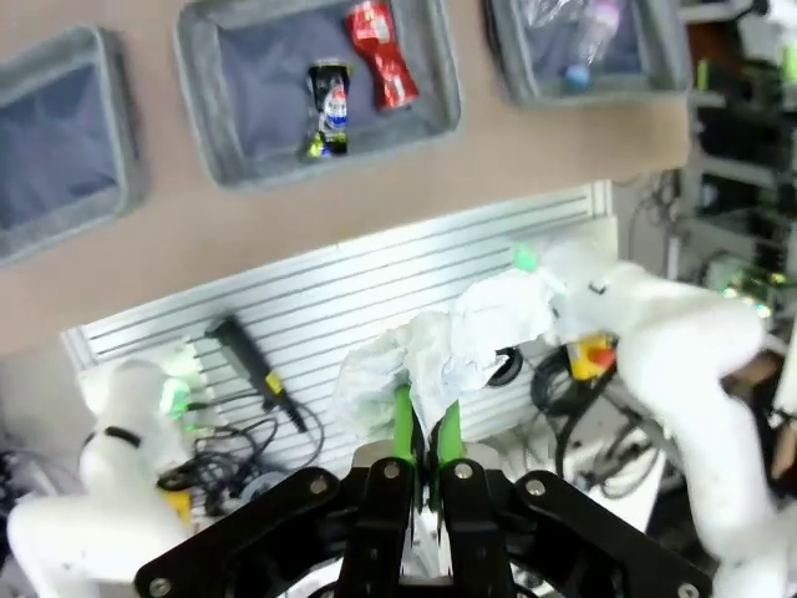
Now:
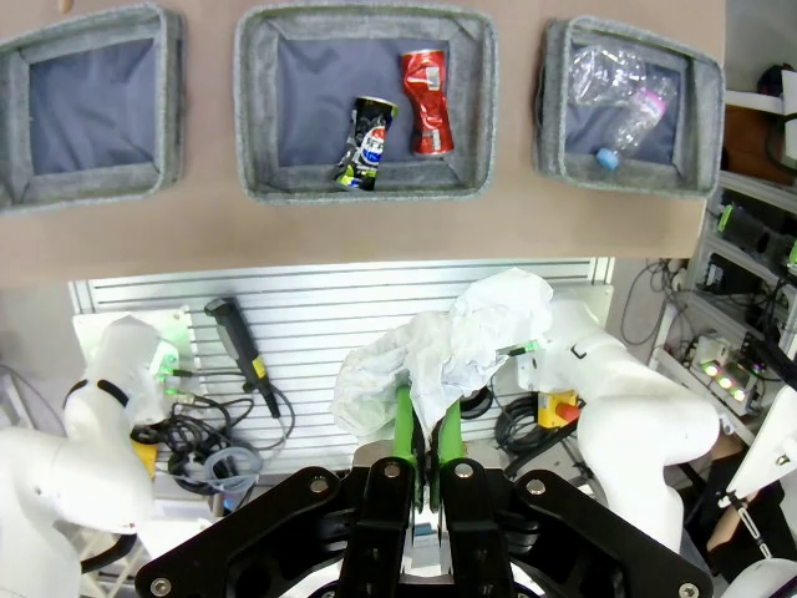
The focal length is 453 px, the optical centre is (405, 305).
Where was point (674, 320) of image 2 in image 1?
[680, 252]
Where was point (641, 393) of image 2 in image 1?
[675, 309]
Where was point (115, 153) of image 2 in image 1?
[76, 188]
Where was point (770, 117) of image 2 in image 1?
[720, 26]
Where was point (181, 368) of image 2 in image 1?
[194, 401]
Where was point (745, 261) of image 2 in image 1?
[736, 171]
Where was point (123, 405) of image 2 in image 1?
[136, 447]
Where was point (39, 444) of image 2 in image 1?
[59, 506]
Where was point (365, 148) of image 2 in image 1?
[328, 113]
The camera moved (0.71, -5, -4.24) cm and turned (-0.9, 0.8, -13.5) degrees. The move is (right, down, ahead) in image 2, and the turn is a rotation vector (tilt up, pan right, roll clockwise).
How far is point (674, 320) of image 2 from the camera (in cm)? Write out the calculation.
In image 1: (680, 252)
Lens distortion: too large to triangulate
Depth by eye ~ 191.0 cm
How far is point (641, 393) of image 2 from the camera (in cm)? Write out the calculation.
In image 1: (675, 309)
Lens distortion: too large to triangulate
Depth by eye ~ 59.3 cm
